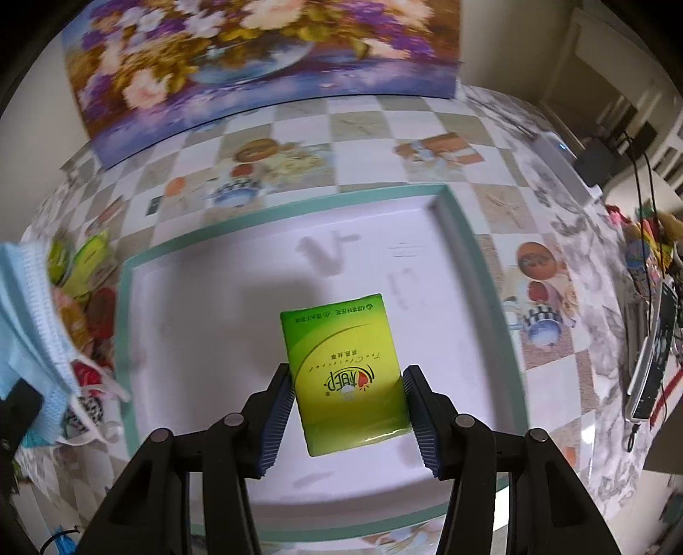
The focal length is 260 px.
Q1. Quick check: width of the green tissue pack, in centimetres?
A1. 4.3 centimetres

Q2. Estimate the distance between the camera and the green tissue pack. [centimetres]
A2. 10.0 centimetres

